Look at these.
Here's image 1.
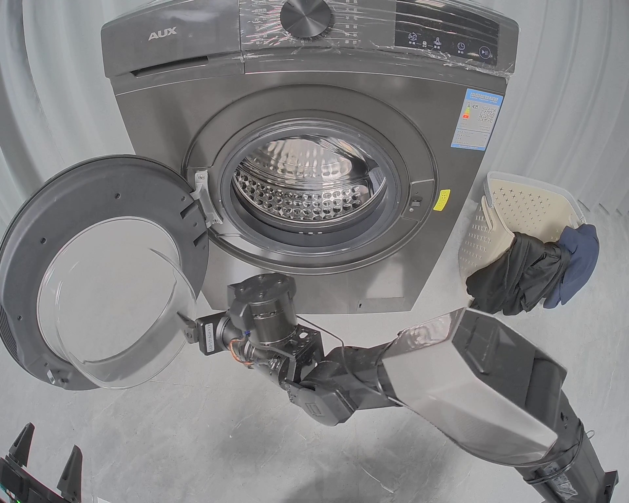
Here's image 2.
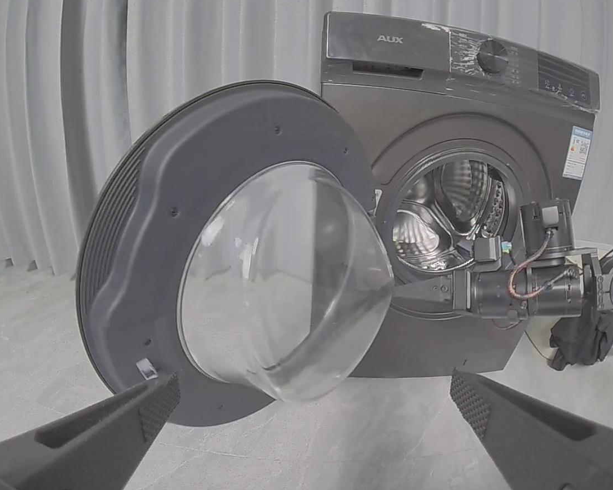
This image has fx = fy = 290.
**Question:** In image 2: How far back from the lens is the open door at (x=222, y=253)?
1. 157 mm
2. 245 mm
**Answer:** 2

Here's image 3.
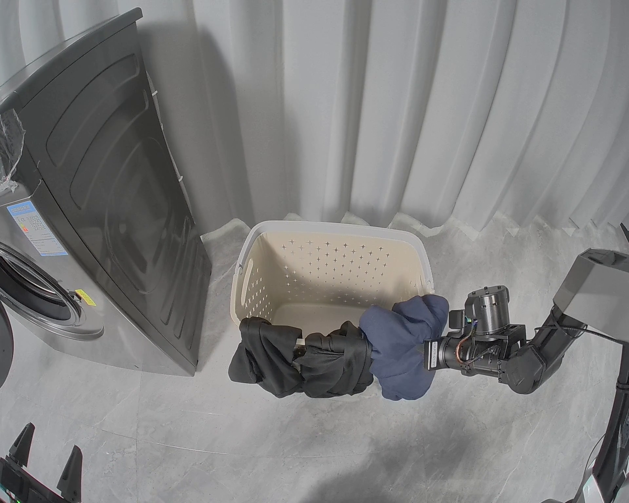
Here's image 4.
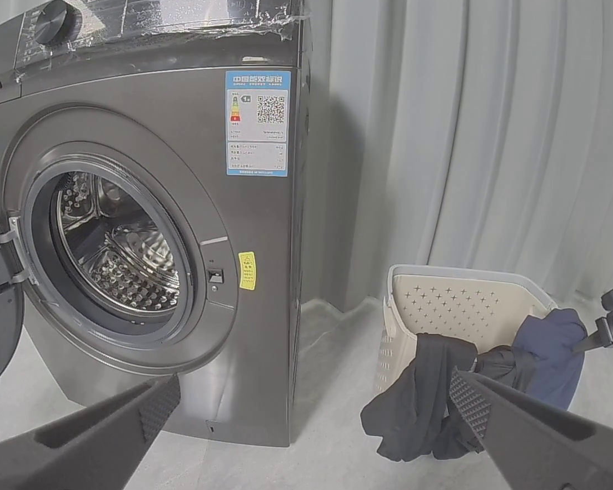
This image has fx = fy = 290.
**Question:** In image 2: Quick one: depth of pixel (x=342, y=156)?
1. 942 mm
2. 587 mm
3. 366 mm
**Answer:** 3

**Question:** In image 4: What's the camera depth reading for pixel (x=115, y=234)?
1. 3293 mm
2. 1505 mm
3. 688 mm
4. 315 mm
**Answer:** 3

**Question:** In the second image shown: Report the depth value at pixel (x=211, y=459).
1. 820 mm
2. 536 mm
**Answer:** 2

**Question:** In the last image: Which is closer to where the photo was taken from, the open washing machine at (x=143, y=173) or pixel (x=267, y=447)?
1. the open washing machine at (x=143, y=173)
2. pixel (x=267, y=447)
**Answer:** 1

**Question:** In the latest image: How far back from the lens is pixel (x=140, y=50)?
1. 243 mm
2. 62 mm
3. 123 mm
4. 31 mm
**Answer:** 1

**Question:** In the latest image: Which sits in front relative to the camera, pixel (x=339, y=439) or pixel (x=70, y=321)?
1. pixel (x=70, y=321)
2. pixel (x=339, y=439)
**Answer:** 1

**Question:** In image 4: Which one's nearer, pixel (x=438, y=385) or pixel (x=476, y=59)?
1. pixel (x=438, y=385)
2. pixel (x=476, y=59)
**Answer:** 1

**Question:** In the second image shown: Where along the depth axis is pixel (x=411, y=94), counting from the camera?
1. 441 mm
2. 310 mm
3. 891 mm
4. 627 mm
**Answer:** 1

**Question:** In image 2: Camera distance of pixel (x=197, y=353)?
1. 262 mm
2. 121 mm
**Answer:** 1

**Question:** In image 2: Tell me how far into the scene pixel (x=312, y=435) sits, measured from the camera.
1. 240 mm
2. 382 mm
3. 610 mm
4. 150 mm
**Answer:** 3

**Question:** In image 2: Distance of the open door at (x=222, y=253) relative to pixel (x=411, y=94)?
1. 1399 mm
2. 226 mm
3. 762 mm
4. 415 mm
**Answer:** 4

